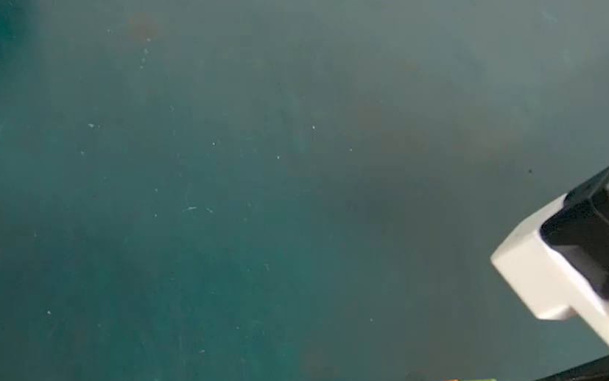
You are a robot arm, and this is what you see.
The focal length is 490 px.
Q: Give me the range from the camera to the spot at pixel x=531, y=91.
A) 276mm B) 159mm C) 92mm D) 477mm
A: D
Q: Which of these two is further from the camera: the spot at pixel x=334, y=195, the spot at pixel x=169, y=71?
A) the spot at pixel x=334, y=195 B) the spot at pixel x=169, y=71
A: A
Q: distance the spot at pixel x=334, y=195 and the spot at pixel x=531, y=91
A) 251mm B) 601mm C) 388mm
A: A
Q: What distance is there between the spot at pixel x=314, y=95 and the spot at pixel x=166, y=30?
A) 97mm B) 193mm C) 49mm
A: A
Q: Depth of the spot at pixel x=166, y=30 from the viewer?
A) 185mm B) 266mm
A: B
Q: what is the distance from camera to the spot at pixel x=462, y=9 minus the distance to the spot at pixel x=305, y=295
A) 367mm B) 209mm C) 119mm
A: B
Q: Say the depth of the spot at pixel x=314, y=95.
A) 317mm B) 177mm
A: A
